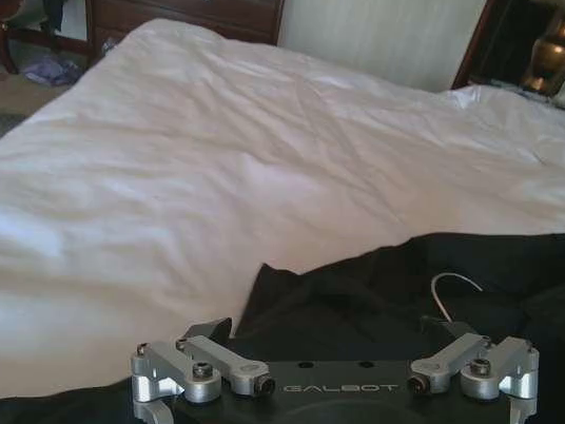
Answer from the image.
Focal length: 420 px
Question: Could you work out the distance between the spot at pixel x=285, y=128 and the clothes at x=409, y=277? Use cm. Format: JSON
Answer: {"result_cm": 41.0}

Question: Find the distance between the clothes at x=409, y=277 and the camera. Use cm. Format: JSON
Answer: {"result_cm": 41.8}

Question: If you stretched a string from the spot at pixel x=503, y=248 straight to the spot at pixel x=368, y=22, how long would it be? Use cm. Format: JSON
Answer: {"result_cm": 321.2}

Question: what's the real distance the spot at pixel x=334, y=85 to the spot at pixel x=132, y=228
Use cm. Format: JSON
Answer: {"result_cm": 89.8}

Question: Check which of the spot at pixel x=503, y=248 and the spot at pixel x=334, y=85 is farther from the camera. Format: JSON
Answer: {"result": "spot at pixel x=334, y=85"}

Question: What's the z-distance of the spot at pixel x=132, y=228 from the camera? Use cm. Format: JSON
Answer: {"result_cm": 40.6}

